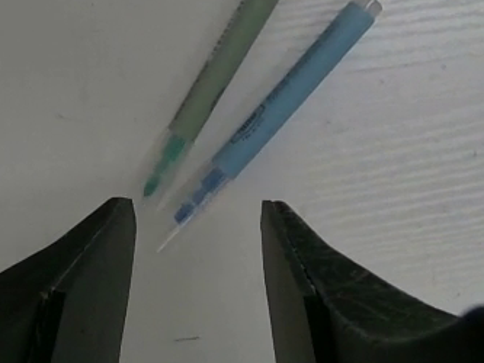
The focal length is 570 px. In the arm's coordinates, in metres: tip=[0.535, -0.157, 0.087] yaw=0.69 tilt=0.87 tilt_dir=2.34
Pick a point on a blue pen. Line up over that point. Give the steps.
Blue pen: at (353, 21)
Where the gripper would land: (217, 189)
Error right in the picture ≈ 0.048 m
Error up in the picture ≈ 0.060 m
Picture right, in the arm's axes = (cos(yaw), sin(yaw)) = (cos(0.69), sin(0.69)) = (0.771, 0.637)
Picture up, in the arm's axes = (-sin(yaw), cos(yaw)) = (-0.637, 0.771)
Move = error right × picture right + error up × picture up = 0.048 × (0.771, 0.637) + 0.060 × (-0.637, 0.771) = (-0.001, 0.077) m
New position = tip + move = (0.535, -0.157) + (-0.001, 0.077) = (0.534, -0.080) m
Distance to move = √((-0.001)² + 0.077²) = 0.077 m
Lined up already (within 0.02 m)? 0.077 ≥ 0.02, so no
